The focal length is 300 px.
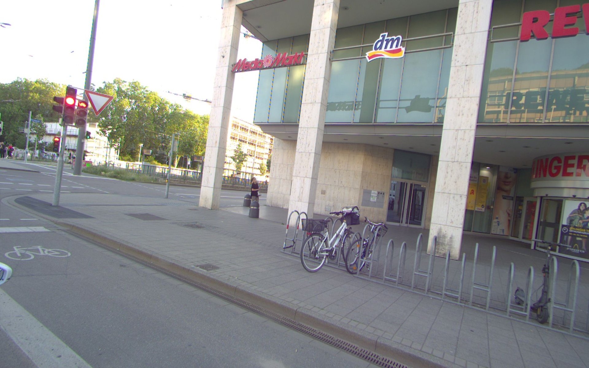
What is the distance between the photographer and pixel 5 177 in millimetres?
15585

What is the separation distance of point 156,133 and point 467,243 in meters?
81.3

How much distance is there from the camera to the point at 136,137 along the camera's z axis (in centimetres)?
7580

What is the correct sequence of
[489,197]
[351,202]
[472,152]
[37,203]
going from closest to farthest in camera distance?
1. [472,152]
2. [37,203]
3. [351,202]
4. [489,197]

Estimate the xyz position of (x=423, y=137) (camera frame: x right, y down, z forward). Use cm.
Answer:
(553, -228, 1308)

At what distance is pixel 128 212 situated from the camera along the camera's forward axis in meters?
10.3

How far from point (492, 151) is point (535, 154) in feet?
5.29

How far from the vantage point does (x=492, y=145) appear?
12893mm

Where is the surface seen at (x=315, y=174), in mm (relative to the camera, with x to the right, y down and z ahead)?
(755, -664, 11552)

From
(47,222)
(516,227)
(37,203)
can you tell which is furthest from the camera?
(516,227)

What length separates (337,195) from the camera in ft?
57.0

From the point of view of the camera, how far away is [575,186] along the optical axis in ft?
39.2

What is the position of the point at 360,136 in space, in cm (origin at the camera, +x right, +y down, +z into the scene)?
(319, -262, 1488)

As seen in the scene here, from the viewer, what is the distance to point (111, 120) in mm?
29992

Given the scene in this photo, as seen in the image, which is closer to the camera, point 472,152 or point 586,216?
point 472,152

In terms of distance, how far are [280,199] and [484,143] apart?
11.2 meters

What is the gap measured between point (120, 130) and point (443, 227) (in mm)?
30865

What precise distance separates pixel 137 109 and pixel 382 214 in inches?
3021

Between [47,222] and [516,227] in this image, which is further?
[516,227]

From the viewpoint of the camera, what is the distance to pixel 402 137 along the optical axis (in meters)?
13.6

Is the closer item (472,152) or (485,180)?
(472,152)

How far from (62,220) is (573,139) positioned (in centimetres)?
1584

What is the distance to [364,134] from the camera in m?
14.3
